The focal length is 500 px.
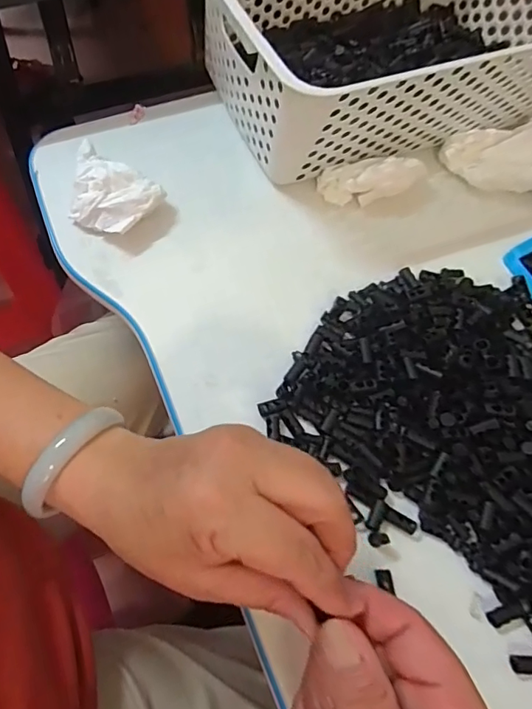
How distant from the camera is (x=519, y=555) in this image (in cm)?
35.2

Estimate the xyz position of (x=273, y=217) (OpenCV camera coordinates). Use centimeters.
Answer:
(-0.1, -12.0, 41.6)

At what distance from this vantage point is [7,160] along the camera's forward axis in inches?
42.81

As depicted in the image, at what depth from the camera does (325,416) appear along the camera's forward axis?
0.360 meters

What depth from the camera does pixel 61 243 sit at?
373 millimetres

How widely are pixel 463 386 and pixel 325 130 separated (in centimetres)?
20.4

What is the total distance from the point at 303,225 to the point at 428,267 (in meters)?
0.102

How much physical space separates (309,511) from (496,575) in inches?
7.26

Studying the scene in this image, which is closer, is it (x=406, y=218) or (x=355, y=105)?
(x=355, y=105)

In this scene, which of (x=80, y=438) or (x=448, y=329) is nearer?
(x=80, y=438)

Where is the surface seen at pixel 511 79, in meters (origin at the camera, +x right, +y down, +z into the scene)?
(0.180, -0.221, 0.419)

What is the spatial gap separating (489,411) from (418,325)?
0.069 m

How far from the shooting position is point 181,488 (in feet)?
0.675

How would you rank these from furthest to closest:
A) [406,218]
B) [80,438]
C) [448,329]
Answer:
1. [406,218]
2. [448,329]
3. [80,438]

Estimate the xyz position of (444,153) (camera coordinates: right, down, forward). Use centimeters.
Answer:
(14.6, -18.5, 46.9)

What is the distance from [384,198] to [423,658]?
334mm

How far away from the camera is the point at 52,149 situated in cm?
40.0

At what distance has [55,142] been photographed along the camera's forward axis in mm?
401

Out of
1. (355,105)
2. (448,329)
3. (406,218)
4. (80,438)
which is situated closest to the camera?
(80,438)

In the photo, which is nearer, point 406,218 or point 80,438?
point 80,438

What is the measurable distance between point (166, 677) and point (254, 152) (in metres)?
0.439

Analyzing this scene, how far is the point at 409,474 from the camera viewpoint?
1.189 feet

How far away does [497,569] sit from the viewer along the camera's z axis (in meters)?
0.348
